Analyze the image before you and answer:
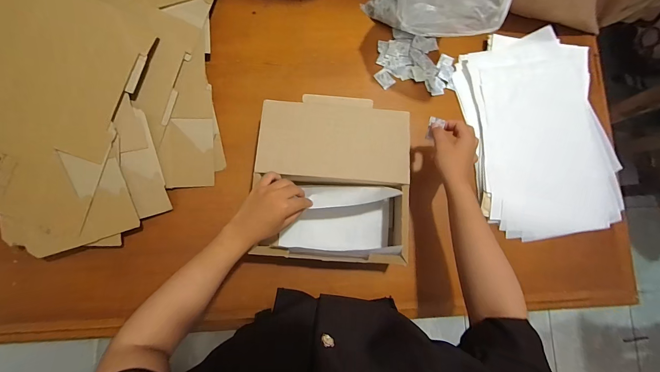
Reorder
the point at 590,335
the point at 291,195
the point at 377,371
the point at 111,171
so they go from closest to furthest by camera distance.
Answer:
the point at 377,371 → the point at 291,195 → the point at 111,171 → the point at 590,335

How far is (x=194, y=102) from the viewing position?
0.572 meters

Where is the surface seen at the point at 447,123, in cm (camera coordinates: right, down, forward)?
(20.2, -10.8, 49.8)

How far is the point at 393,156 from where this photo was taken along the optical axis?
1.687 ft

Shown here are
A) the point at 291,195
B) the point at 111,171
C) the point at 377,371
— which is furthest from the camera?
the point at 111,171

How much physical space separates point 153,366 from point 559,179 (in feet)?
2.623

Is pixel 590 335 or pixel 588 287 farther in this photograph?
pixel 590 335

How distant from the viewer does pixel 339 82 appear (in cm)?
62.6

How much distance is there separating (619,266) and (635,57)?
1.257 m

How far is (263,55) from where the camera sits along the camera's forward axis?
0.624 m

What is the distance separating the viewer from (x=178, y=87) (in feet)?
1.834

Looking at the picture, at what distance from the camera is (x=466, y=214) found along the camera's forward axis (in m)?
0.431

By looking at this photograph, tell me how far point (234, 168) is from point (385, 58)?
0.397 metres

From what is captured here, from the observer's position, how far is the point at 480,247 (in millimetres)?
411

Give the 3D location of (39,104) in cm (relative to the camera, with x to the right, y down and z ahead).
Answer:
(-48.5, -13.6, 47.6)

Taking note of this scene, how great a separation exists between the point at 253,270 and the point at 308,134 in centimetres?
28.6

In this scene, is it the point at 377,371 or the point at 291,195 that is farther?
the point at 291,195

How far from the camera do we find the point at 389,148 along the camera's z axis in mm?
518

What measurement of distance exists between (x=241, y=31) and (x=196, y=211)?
0.393 m

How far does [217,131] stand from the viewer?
22.98 inches

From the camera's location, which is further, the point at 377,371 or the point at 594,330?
the point at 594,330

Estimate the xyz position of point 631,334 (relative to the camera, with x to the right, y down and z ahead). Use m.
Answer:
(1.300, 0.641, 1.258)

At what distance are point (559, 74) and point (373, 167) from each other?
471 mm
